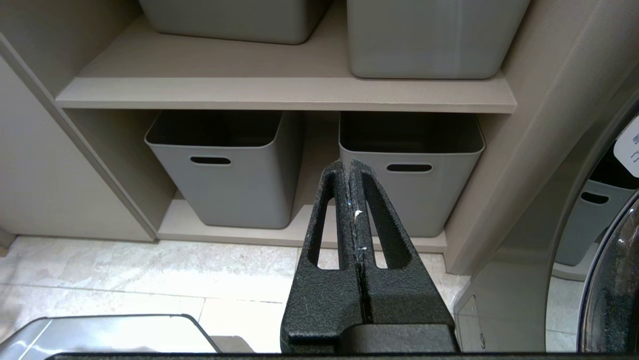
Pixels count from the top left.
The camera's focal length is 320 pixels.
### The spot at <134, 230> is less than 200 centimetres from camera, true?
yes

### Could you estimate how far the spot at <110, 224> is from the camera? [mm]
Around 760 millimetres.

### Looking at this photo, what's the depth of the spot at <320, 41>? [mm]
590 millimetres from the camera.

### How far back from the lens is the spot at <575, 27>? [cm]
Depth: 34.5 centimetres.

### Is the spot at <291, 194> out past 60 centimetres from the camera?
yes

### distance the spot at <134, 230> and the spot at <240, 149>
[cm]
~40.4 centimetres

